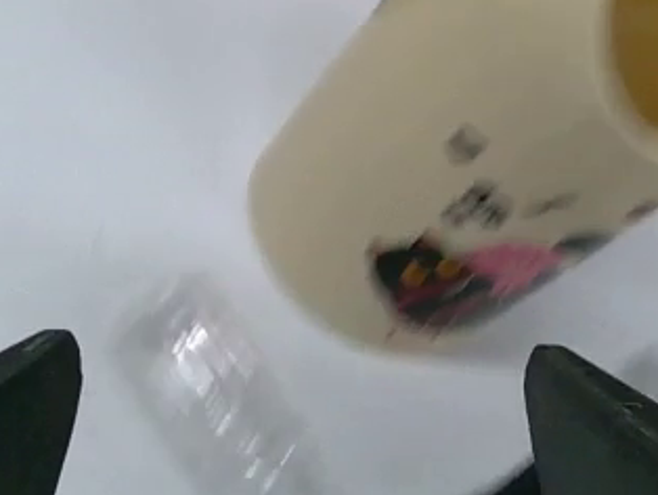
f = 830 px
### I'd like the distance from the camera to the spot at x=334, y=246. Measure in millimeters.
503 mm from the camera.

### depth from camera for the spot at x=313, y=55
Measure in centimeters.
The camera is 67.2 cm from the spot at x=313, y=55.

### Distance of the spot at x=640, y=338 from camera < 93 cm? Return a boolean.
True

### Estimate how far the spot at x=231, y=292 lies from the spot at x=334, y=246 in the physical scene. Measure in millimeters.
roughly 78 mm

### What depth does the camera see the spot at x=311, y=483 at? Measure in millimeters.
497 mm from the camera.

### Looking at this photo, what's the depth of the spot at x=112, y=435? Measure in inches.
Roughly 17.9 in from the viewpoint.

